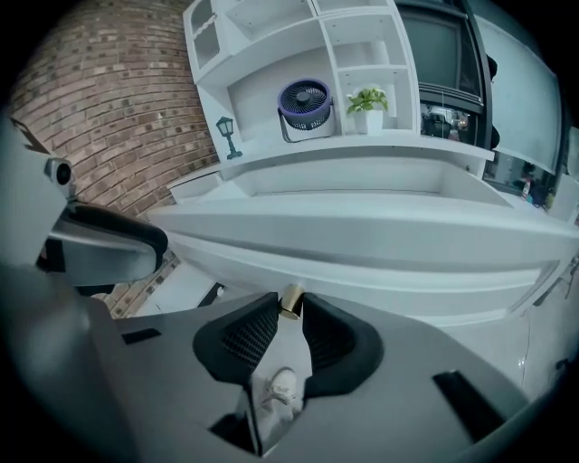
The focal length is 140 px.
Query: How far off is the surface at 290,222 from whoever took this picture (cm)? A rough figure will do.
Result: 10 cm
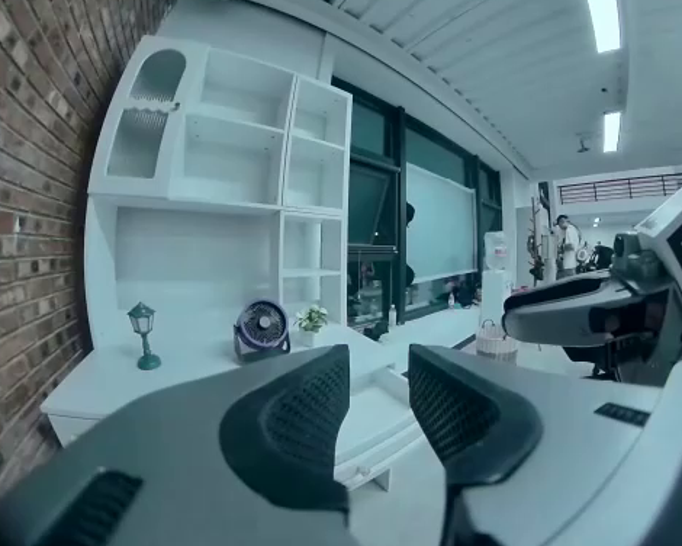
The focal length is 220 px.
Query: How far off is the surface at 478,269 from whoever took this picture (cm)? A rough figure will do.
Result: 271 cm
